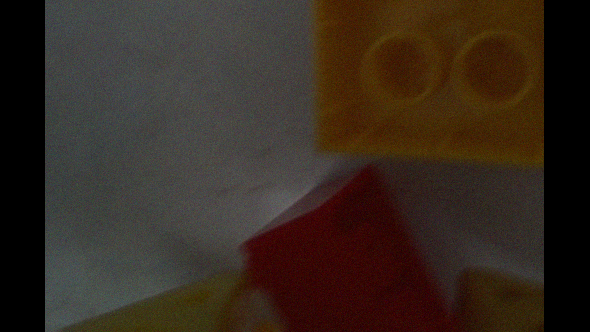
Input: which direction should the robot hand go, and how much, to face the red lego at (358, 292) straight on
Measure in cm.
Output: 0.1 right and 0.7 up
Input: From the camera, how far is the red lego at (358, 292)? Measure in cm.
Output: 8.5
